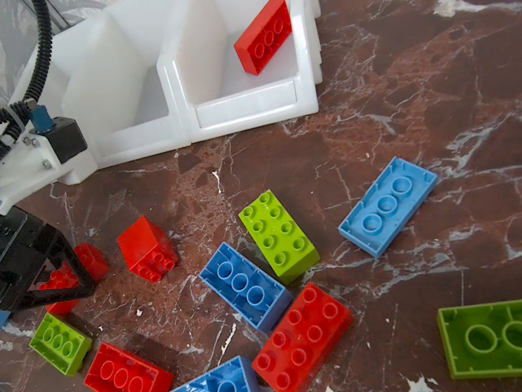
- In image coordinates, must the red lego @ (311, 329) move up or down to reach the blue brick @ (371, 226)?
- Up.
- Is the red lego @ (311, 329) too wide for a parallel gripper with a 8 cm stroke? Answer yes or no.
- No.
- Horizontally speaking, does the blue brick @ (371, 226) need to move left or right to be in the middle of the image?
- Left.
